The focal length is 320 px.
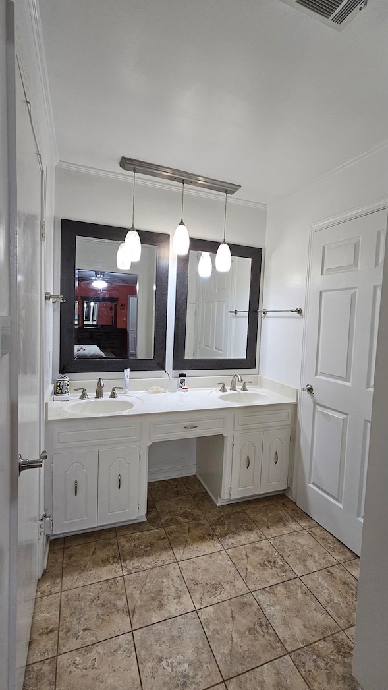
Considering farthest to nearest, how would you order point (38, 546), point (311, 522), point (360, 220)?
1. point (311, 522)
2. point (360, 220)
3. point (38, 546)

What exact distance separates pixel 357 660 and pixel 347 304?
1.66 m

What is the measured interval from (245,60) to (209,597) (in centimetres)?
243

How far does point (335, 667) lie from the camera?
131 cm

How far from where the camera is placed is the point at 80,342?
7.81 feet

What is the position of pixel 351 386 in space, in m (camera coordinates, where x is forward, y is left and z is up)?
(1.98, -0.98, -0.25)

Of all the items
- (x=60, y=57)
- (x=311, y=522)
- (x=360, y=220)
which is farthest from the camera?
(x=311, y=522)

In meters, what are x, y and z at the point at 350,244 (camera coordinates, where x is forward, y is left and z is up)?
(1.97, -0.98, 0.63)

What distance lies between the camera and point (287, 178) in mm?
2277

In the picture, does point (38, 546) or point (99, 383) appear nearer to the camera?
point (38, 546)

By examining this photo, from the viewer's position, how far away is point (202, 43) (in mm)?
1213

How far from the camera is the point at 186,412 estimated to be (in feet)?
6.99

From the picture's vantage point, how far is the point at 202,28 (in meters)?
1.15

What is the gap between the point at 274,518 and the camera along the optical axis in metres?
2.27

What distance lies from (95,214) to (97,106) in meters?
0.81

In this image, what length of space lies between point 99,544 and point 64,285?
1684 mm

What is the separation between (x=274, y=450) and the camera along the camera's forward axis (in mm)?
2430

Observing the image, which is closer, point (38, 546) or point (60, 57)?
point (60, 57)

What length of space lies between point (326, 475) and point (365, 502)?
1.06 m

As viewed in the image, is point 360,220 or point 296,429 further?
point 296,429

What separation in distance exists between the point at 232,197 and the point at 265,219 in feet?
1.27

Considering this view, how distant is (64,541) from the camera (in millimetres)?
1982

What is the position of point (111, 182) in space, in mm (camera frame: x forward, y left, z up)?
(2365, 610, 1212)
